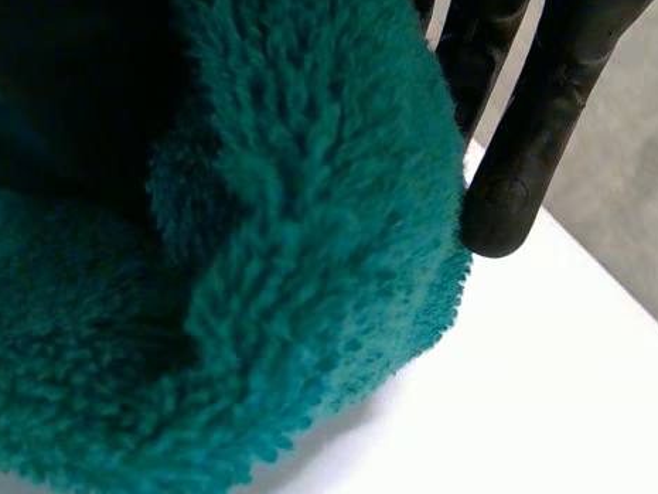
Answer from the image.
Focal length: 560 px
Give the depth of pixel [657, 85] relative to the camera. Use millimetres.
Answer:
552
Taking depth into account, what's the distance between pixel [610, 119] and pixel [616, 105]? Use millimetres.
Answer:
15
What's the range from the camera to pixel [610, 119]? Use millimetres.
Answer:
578
For this image, is pixel [563, 159] less than 300 mm away from the camera? Answer yes or no.
Answer:
No.
From the viewpoint of this shot, is pixel [621, 48] under 300 mm away? Answer yes or no.
Answer:
No.
